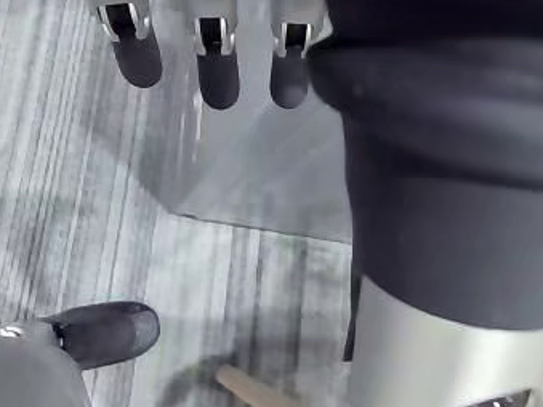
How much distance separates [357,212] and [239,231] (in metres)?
0.550

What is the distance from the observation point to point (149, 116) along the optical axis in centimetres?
61.8

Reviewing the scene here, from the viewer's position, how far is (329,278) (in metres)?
0.643

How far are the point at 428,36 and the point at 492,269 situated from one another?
3.3 centimetres

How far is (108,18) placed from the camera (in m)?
0.160

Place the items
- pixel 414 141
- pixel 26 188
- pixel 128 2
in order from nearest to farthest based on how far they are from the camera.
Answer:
pixel 414 141 < pixel 128 2 < pixel 26 188

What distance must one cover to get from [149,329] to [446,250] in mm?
537

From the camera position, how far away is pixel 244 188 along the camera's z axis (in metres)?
0.513

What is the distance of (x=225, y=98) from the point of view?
202 mm

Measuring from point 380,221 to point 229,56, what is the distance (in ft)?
0.399

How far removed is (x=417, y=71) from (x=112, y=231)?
572 mm

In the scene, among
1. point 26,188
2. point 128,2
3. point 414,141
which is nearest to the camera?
point 414,141

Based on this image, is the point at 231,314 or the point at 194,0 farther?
the point at 231,314

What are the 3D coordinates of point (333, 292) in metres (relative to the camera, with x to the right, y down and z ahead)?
(0.083, 0.116, 0.641)

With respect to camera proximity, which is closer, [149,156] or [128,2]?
[128,2]

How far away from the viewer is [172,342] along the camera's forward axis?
1.933 ft

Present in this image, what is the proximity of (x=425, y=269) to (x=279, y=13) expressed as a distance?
0.297 feet

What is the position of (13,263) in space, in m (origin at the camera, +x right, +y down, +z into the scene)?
(-0.280, 0.064, 0.564)

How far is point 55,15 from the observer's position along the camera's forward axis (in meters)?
0.607

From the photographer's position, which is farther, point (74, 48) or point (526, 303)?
point (74, 48)

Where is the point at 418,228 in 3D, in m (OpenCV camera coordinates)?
(0.021, 0.004, 0.068)

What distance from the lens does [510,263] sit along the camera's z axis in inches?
2.56

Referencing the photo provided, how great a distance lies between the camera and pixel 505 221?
2.46 inches
